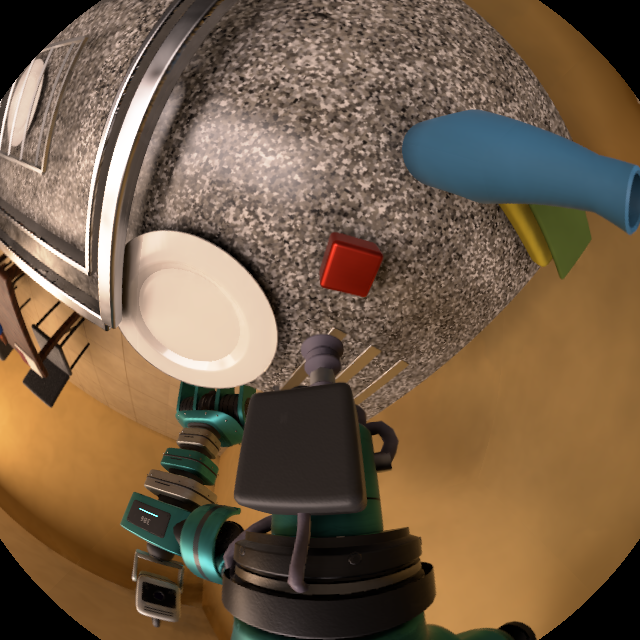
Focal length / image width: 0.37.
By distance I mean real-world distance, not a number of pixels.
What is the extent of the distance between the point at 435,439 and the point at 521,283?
19.47 inches

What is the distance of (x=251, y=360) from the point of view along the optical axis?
30.8 cm

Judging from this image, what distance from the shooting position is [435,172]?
13.1cm

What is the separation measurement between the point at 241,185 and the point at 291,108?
87 millimetres

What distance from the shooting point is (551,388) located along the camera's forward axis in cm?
31.9

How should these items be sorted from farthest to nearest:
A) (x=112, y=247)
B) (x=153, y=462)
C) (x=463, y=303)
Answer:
1. (x=153, y=462)
2. (x=463, y=303)
3. (x=112, y=247)

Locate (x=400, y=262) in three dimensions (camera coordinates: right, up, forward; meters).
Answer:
(0.088, 0.063, 0.240)

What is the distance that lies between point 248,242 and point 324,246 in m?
0.078

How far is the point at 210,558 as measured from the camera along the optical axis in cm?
21.1

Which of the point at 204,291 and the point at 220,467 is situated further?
the point at 220,467

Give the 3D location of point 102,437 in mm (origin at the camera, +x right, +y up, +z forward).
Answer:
(-3281, -1772, 2100)

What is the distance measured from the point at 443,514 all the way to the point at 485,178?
2.252ft

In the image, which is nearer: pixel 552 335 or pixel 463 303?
pixel 463 303

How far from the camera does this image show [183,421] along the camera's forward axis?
591 mm

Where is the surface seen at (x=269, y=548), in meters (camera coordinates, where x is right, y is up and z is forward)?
(-0.013, -0.059, 0.039)

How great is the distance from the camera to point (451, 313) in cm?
28.4

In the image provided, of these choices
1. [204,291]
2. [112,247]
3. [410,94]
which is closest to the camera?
[410,94]

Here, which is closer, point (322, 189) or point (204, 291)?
point (322, 189)

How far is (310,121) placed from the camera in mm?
152

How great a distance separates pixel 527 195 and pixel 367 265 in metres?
0.147

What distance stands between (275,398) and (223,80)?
0.840 ft

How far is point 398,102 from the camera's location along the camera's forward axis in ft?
0.448

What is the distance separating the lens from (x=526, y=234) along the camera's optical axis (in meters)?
0.179
